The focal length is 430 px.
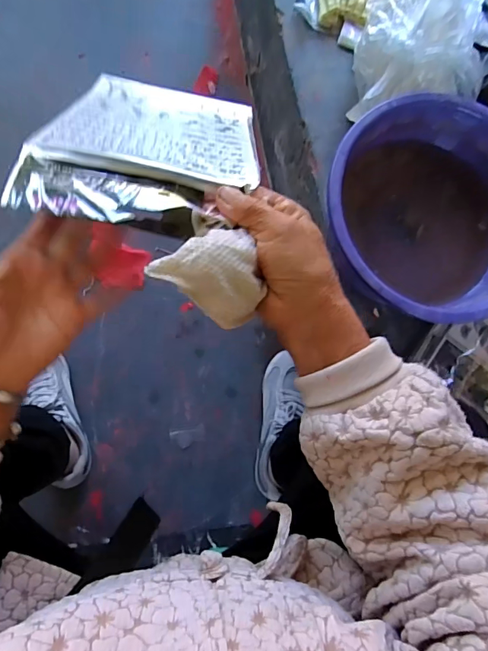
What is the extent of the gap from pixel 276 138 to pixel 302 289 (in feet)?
1.86

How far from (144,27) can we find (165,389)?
2.271ft

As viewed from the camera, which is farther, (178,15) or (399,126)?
(178,15)

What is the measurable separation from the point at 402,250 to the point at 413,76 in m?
0.22

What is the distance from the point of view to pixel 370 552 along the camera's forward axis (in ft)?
0.96

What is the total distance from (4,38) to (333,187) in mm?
718

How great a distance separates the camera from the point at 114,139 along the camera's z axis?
326 mm

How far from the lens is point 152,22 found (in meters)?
0.84

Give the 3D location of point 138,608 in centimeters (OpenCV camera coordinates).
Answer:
(-6.0, 15.9, 23.2)

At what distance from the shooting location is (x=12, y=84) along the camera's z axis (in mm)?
779

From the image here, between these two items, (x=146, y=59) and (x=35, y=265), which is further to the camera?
(x=146, y=59)

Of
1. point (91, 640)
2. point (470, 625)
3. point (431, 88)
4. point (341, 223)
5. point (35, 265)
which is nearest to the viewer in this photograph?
point (91, 640)

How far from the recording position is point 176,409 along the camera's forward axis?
73.0cm

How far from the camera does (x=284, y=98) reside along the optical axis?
708 mm

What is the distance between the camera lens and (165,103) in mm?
451

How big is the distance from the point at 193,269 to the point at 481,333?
531 mm

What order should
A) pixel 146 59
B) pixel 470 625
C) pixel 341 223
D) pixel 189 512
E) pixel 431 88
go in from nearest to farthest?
pixel 470 625, pixel 341 223, pixel 431 88, pixel 189 512, pixel 146 59

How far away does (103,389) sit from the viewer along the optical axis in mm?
709

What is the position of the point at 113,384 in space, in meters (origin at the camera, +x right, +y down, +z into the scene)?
(-0.226, 0.102, 0.715)

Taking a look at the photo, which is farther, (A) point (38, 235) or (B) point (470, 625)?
(A) point (38, 235)

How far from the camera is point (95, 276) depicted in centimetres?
30.0

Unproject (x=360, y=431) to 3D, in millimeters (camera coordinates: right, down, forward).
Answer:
(70, 65, 269)

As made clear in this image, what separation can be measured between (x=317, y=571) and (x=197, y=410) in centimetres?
41.7
